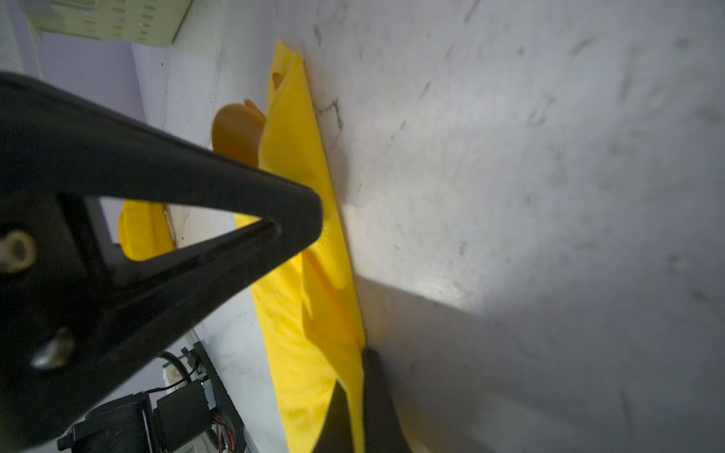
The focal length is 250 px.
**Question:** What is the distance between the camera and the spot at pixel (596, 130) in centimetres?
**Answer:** 4.3

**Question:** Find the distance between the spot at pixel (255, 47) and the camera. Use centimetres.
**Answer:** 12.2

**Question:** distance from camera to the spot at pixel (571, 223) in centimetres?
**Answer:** 4.7

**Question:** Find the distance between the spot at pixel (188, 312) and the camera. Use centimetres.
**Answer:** 6.6

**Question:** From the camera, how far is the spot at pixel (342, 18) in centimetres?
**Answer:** 7.9

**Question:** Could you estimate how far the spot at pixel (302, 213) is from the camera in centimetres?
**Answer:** 7.8

